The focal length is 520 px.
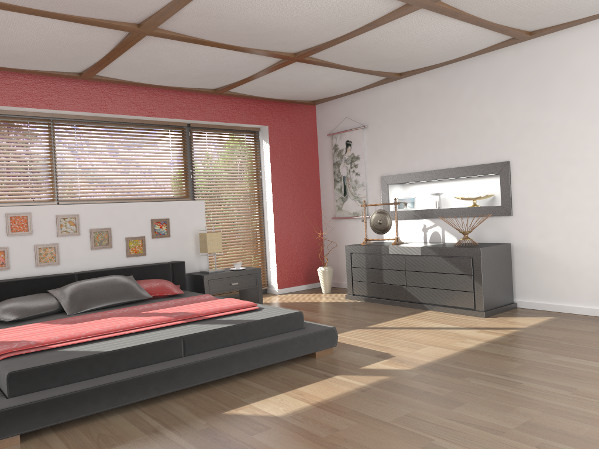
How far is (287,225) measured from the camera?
21.6ft

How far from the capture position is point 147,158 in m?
5.63

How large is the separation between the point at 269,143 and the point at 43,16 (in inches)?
132

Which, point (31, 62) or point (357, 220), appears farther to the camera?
point (357, 220)

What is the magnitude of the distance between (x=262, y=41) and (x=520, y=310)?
3.25m

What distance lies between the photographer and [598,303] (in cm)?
431

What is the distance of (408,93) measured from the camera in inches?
225

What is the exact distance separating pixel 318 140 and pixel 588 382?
4.76 m

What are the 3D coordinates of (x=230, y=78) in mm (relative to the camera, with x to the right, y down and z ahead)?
(-673, -1423, 5037)

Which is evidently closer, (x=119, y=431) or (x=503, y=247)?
(x=119, y=431)

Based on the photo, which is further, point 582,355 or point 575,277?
point 575,277

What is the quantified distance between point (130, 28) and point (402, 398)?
302 centimetres

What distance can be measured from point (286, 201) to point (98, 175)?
2.30 metres

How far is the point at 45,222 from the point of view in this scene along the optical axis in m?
4.73

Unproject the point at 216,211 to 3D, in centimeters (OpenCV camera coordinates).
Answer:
(-99, -15, 622)

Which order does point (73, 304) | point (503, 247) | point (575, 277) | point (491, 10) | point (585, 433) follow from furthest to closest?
point (503, 247)
point (575, 277)
point (73, 304)
point (491, 10)
point (585, 433)

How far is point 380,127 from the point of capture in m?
6.06

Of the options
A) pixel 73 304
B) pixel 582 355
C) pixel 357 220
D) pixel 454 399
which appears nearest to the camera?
pixel 454 399

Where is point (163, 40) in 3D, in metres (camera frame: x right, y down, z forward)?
(-1.04, -1.41, 3.97)

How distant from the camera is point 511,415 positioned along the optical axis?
2410mm

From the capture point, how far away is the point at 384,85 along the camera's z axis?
598cm

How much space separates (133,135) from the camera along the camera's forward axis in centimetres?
554

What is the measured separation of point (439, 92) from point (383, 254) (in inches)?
70.0
